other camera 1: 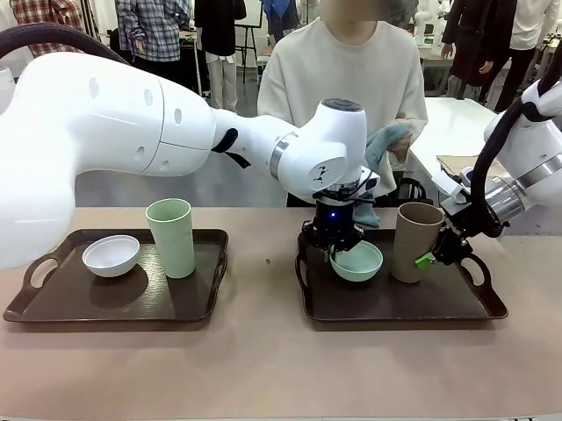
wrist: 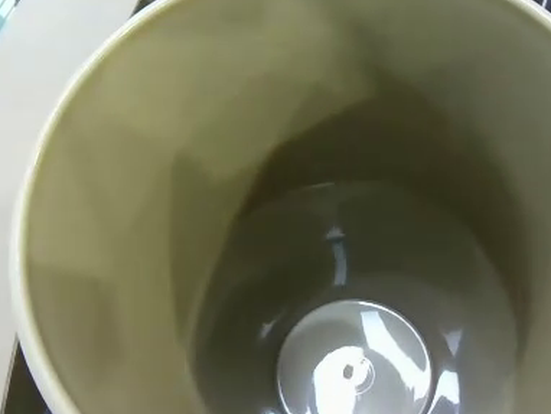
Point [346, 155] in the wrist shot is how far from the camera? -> That's 153 mm.
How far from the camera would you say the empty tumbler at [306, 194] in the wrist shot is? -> It's 162 mm away.
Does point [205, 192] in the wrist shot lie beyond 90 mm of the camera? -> Yes
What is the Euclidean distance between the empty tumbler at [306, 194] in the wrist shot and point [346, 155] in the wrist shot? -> Around 19 mm, point to point.
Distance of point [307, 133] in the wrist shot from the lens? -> Its depth is about 145 mm.
